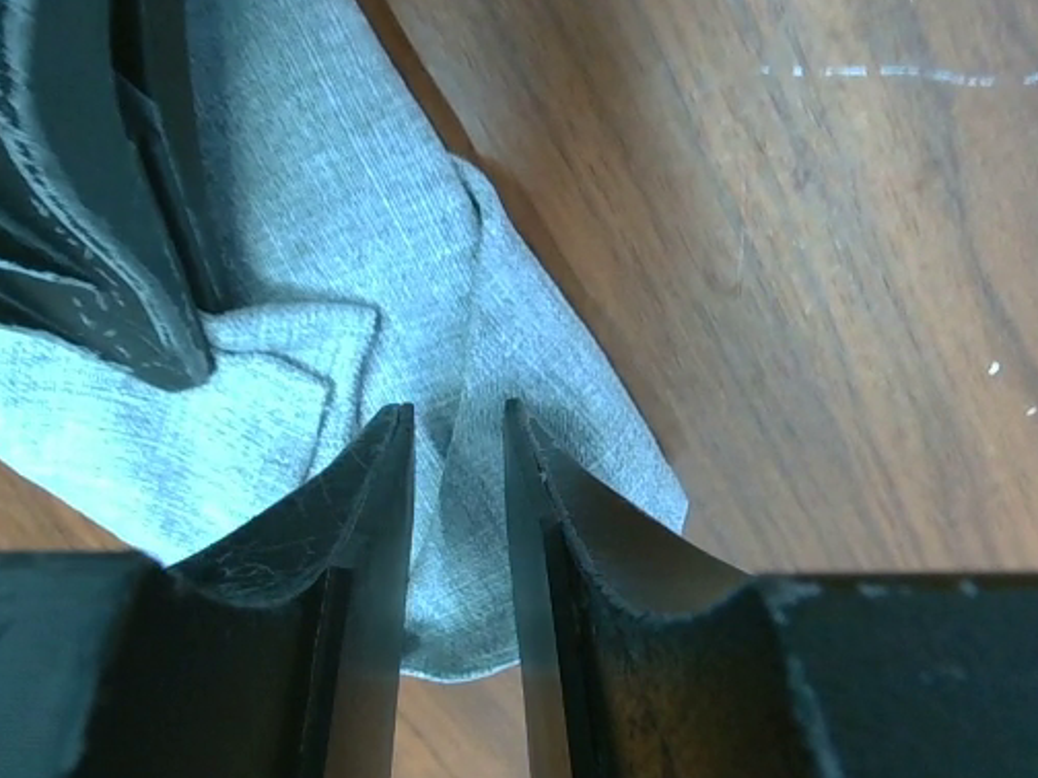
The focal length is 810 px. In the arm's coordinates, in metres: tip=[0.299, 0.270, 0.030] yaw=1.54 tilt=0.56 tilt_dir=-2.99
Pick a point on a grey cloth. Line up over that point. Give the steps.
Grey cloth: at (394, 285)
Where the gripper would land: (459, 406)
Error right in the picture ≈ -0.013 m
Error up in the picture ≈ 0.023 m
Picture right, in the arm's axes = (cos(yaw), sin(yaw)) = (cos(1.54), sin(1.54)) = (0.031, 1.000)
Picture up, in the arm's axes = (-sin(yaw), cos(yaw)) = (-1.000, 0.031)
Move = error right × picture right + error up × picture up = -0.013 × (0.031, 1.000) + 0.023 × (-1.000, 0.031) = (-0.023, -0.012) m
Goal = tip + move = (0.299, 0.270) + (-0.023, -0.012) = (0.276, 0.258) m
Distance to move = √((-0.023)² + (-0.012)²) = 0.026 m
Already lined up (within 0.02 m)? 0.026 ≥ 0.02, so no
